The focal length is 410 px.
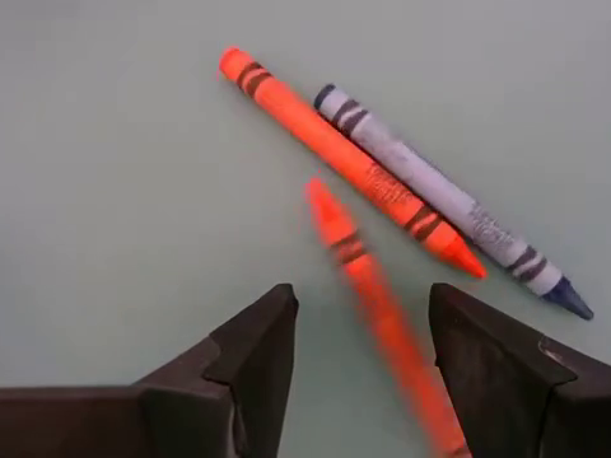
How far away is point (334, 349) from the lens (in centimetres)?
10.9

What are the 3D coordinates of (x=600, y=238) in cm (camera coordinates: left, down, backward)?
(-7.3, 0.2, -9.8)

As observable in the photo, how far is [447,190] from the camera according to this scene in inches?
3.93

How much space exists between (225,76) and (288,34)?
20 millimetres

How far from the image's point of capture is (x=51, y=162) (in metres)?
0.12

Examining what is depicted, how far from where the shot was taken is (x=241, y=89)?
0.11 meters

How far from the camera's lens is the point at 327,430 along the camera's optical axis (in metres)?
0.11

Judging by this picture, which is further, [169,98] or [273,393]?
[169,98]

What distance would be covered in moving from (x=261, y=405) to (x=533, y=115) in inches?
3.65

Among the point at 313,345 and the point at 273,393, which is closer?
the point at 273,393

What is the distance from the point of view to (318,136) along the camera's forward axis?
0.344 ft

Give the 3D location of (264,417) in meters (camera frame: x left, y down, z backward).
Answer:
(0.008, 0.035, -0.076)

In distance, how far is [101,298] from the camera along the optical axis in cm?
11.5

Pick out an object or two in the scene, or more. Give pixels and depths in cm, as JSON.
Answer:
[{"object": "grey-blue crayon", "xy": [442, 197], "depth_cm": 10.0}, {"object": "orange crayon", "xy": [346, 160], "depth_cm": 10.4}]

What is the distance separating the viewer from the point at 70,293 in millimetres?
115

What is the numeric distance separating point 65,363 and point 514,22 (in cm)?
14.8
